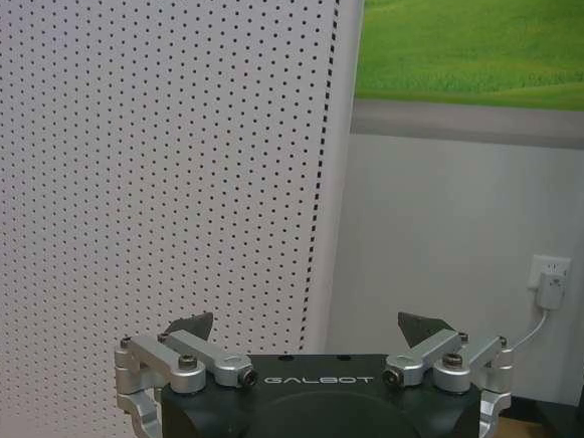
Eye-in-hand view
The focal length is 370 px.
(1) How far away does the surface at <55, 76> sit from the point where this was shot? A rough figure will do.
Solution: Approx. 18 in.
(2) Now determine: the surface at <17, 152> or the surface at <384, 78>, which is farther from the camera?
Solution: The surface at <384, 78>.
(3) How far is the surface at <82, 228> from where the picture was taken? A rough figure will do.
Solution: Approx. 18 in.
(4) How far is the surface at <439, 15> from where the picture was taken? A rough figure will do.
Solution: Approx. 31 in.
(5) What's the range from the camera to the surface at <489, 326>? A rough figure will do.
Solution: Approx. 33 in.
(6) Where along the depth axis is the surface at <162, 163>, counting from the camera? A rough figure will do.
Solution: Approx. 18 in.
